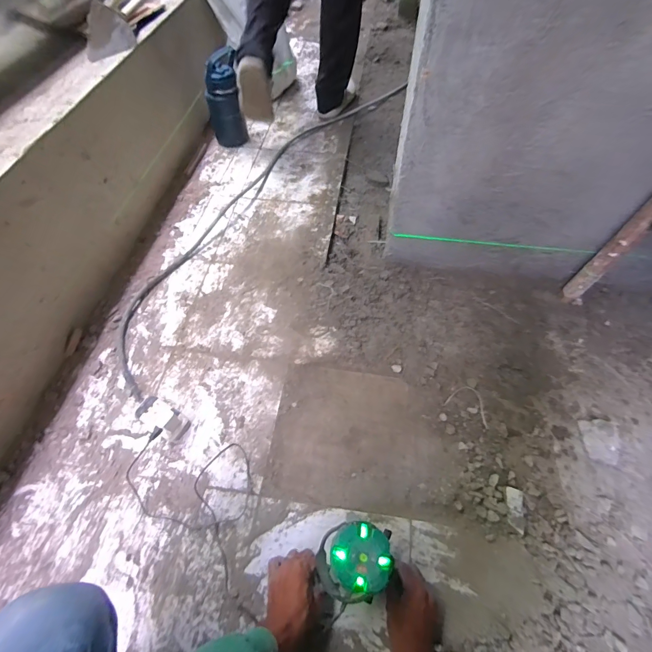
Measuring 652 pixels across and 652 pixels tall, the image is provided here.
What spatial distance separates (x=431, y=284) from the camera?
3.194 feet

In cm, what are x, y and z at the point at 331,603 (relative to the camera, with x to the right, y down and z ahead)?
(0.9, 48.8, 60.0)

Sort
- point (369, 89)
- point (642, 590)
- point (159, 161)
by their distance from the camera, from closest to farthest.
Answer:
1. point (642, 590)
2. point (159, 161)
3. point (369, 89)

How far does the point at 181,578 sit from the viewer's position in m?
0.640

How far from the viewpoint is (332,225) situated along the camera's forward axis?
1128 mm

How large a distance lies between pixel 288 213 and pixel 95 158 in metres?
0.548

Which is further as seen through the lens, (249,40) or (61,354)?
(249,40)

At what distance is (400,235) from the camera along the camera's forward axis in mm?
910

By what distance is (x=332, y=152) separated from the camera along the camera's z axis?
4.515 feet

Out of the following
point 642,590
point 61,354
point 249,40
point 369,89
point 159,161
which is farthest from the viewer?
point 369,89

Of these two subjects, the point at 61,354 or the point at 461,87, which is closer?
the point at 461,87

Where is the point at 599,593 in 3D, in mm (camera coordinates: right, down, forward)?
(488, 477, 609)

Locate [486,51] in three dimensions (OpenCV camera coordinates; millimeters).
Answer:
(271, -465, 577)

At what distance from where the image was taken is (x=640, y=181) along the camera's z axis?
731 mm

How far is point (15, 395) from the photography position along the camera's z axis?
751 millimetres

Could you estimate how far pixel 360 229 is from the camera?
1148 millimetres

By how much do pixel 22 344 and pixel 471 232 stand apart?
42.93 inches

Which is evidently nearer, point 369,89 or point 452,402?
point 452,402

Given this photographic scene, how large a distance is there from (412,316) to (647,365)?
0.586 meters

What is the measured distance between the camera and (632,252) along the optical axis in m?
0.918

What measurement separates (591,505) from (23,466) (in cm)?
119.4

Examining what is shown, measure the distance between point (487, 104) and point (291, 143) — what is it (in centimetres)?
96.1

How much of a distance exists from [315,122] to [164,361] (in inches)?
49.66
